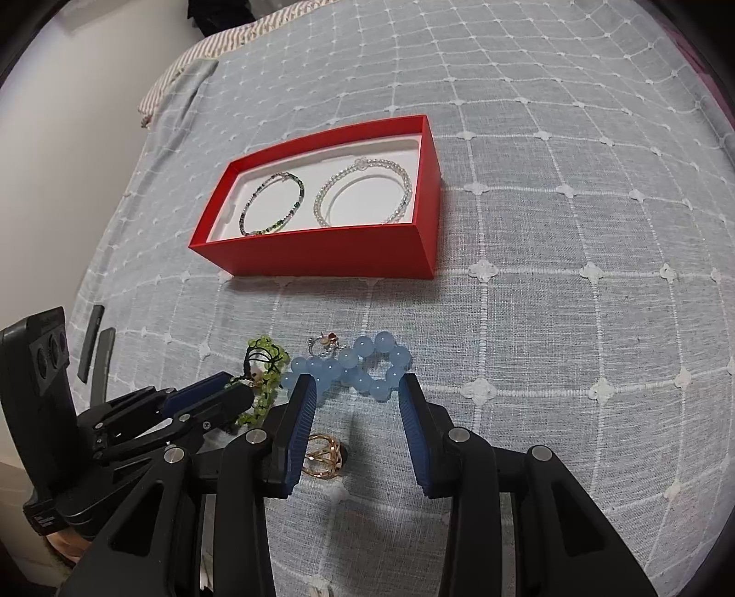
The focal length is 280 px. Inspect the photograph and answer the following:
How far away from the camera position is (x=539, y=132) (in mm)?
175

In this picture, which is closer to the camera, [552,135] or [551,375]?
[551,375]

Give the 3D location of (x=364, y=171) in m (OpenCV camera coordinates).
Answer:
(0.004, -0.092, 0.172)

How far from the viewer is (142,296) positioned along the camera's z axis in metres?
0.31

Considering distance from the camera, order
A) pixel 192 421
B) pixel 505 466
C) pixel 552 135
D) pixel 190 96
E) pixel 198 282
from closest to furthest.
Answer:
1. pixel 505 466
2. pixel 192 421
3. pixel 552 135
4. pixel 198 282
5. pixel 190 96

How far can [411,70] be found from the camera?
29.0 centimetres

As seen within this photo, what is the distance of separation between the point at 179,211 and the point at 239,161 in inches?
8.83

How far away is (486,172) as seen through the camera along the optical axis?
0.592 ft

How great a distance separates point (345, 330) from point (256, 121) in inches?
16.75

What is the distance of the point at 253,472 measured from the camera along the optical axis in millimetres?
60

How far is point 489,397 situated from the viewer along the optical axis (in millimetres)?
128

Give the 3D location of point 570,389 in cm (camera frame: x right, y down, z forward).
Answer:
(10.9, 4.1, 11.1)

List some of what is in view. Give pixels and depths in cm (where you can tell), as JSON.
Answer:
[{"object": "gold wire ornament", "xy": [324, 452]}, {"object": "small silver earring", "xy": [324, 345], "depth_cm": 17.8}, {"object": "blue bead bracelet", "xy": [359, 367]}]

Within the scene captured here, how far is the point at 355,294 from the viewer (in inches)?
7.25

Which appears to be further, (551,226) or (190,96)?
(190,96)

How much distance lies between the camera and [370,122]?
6.28 inches

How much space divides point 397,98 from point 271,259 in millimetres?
247

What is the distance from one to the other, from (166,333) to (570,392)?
0.34 meters
